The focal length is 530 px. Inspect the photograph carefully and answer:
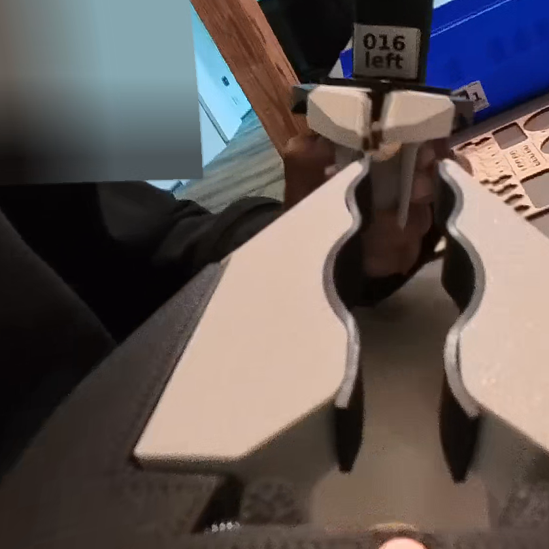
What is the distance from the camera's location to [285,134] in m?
2.07

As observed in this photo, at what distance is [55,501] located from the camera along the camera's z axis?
71mm

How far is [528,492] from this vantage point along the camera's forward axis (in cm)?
5.8

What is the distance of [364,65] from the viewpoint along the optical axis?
0.30 metres

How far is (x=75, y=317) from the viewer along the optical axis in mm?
331

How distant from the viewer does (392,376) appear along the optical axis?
0.27 meters

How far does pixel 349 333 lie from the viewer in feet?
0.27

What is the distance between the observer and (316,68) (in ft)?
6.51

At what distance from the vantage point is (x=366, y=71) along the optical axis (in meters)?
0.30
